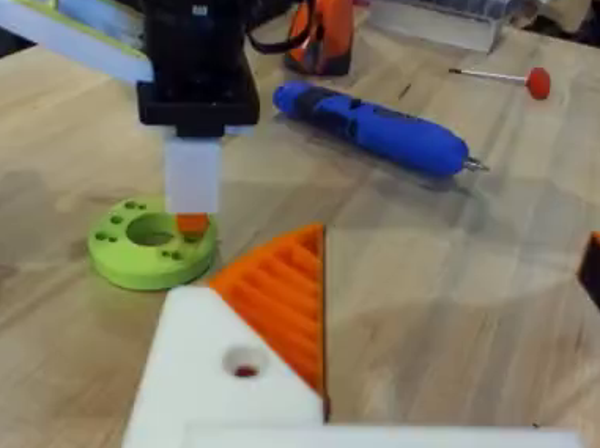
farther target (the blue screwdriver, the lime green disc seen at column 145, row 258)	The blue screwdriver.
grip width for the blue screwdriver	4.4 centimeters.
the blue screwdriver seen at column 402, row 137 / the lime green disc seen at column 145, row 258 distance	25.7 centimeters.
